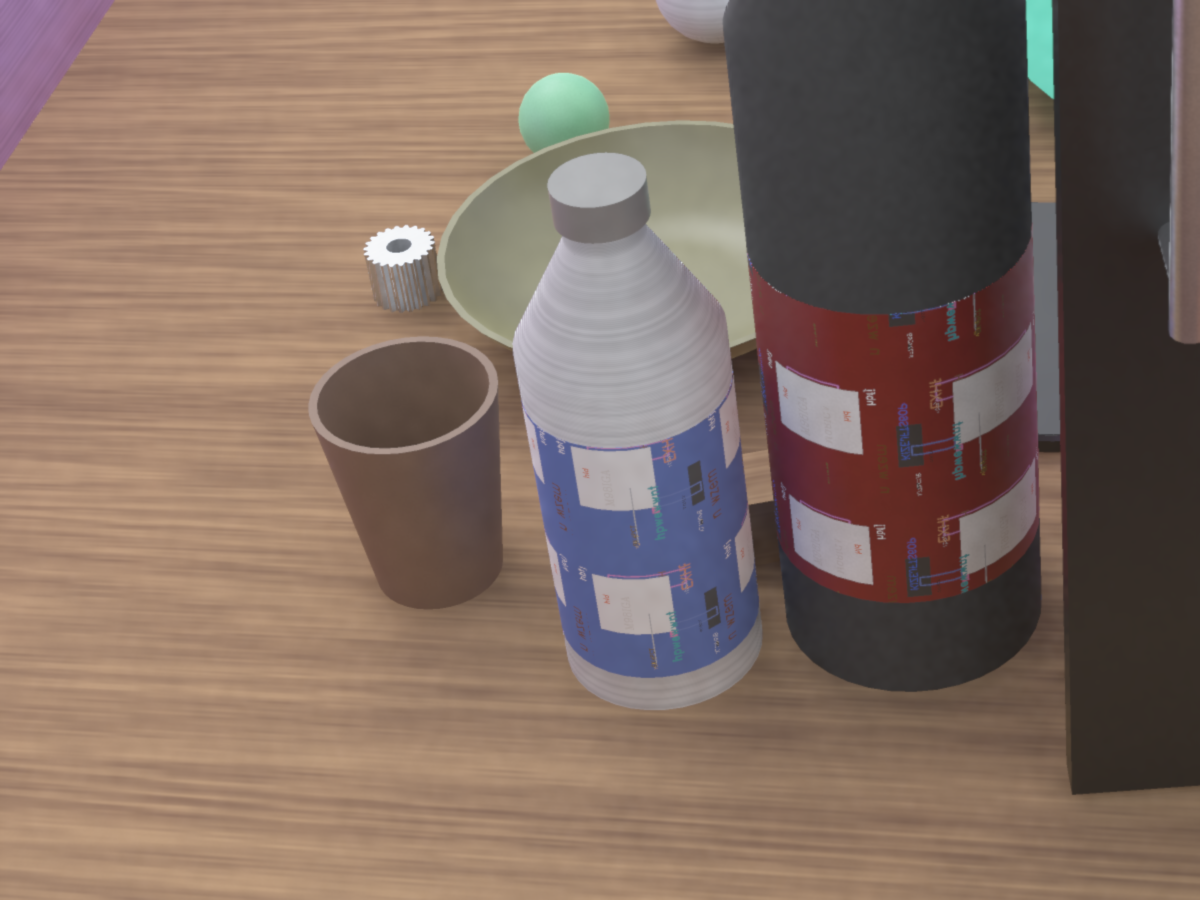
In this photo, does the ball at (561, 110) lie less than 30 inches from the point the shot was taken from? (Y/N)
N
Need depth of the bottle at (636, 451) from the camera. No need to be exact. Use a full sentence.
The range from the camera to the bottle at (636, 451) is 32 inches.
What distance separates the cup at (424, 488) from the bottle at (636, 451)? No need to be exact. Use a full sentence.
Measured in 3D, the distance from the cup at (424, 488) to the bottle at (636, 451) is 4 inches.
